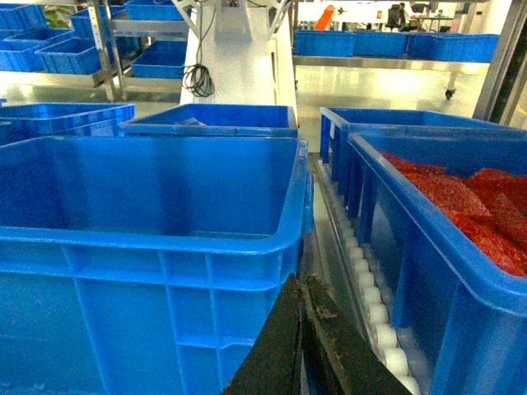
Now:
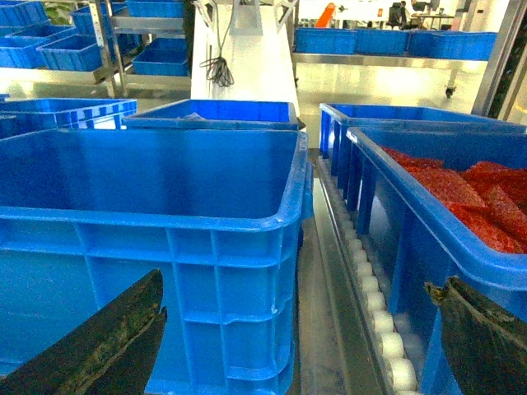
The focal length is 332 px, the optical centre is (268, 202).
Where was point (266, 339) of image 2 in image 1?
hidden
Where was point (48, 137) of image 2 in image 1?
[43, 145]
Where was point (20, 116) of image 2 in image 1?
[16, 122]
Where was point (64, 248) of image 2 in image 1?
[52, 269]
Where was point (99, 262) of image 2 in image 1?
[88, 283]
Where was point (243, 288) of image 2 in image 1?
[240, 311]
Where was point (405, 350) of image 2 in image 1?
[410, 367]
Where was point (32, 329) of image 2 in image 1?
[20, 352]
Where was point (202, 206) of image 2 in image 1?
[201, 215]
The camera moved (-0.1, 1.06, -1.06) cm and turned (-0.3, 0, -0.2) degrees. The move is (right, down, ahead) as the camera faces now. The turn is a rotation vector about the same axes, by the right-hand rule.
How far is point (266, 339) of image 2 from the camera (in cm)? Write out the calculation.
Match in image 1: hidden, so can't triangulate
Depth ~ 23.7 cm
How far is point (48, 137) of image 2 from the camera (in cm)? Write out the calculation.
Match in image 1: (43, 145)
Lens distortion: small
Without the rotation = (43, 145) rotated by (0.3, 0, 0.2) degrees = (43, 142)
Parallax in x = 43 - 48 = -5 px, too small to triangulate
Depth ~ 53.3 cm
